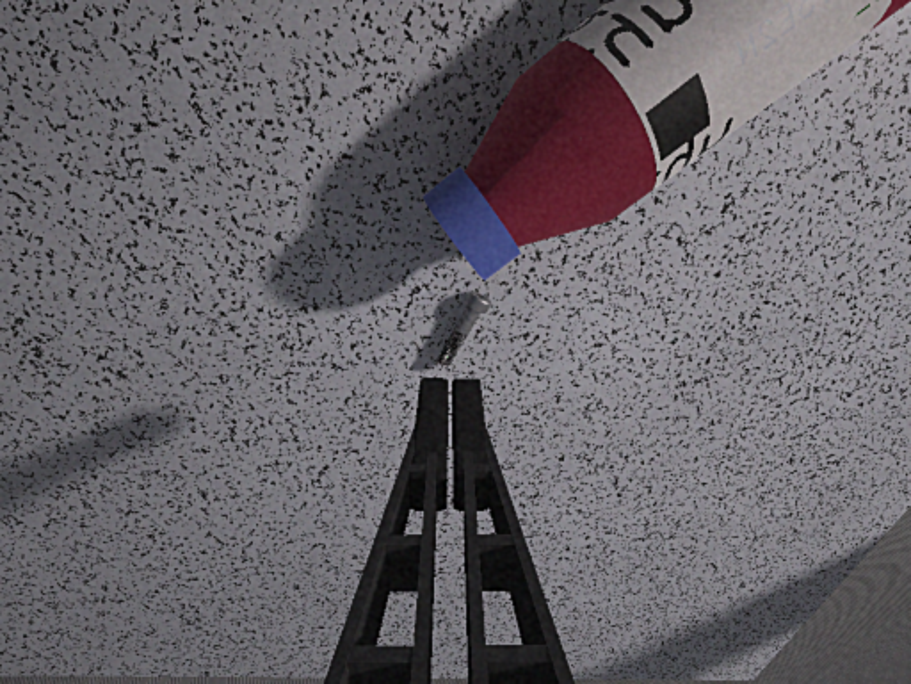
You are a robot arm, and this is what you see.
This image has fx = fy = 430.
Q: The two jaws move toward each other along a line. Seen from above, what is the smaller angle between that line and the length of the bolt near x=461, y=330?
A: ~62 deg
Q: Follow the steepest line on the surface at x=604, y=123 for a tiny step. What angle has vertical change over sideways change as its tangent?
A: ~13 deg
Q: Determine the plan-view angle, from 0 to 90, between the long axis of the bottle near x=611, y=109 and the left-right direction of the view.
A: ~37 deg
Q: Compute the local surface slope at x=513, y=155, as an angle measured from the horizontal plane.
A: ~43 deg
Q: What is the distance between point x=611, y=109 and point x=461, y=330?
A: ~8 centimetres
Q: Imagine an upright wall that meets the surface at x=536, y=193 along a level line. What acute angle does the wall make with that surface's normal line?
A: ~22 deg
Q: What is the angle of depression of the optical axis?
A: ~63 deg
